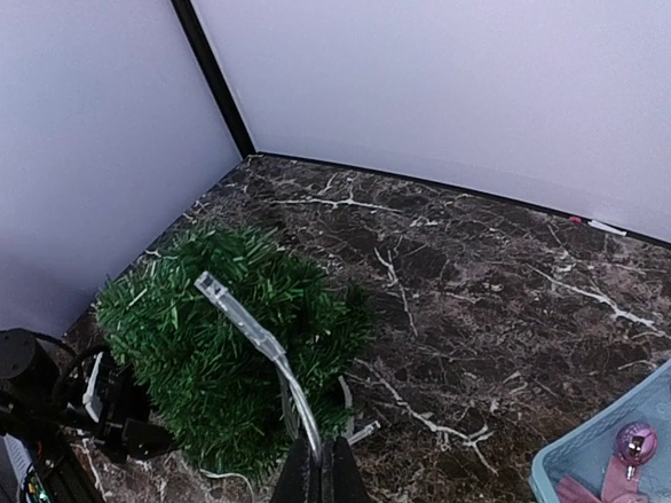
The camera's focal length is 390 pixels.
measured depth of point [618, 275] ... 44 centimetres
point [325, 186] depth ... 75 centimetres
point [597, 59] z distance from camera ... 38 centimetres
